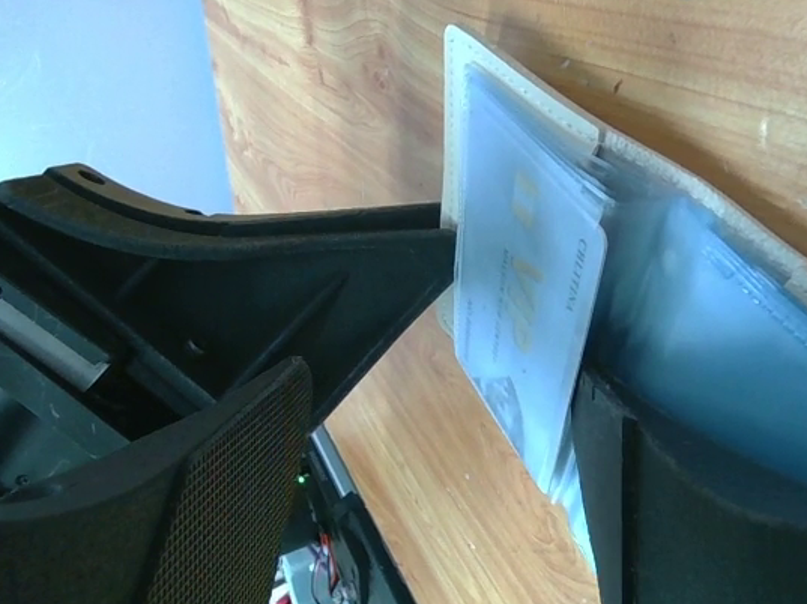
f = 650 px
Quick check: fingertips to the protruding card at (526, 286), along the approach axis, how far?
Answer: about 1.0 centimeters
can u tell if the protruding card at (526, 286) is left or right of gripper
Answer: right
